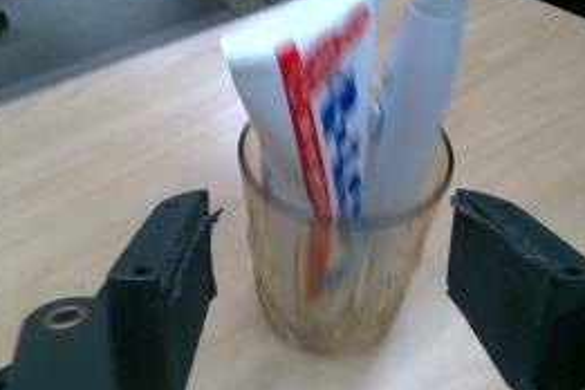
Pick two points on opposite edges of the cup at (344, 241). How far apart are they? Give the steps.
Real span ≈ 6.6 cm
Endpoints: (250, 238), (422, 245)
Span in pixels = √((422 - 250)² + (245 - 238)²) = 172 px
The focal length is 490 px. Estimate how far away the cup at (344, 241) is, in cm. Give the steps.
Distance = focal length · real span / span in pixels = 490 · 6.6 / 172 = 18.8 cm
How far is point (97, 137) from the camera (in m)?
0.330
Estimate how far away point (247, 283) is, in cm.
25.3
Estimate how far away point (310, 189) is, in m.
0.156
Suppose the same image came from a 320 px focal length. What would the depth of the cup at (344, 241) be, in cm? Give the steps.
Distance = focal length · real span / span in pixels = 320 · 6.6 / 172 = 12.3 cm
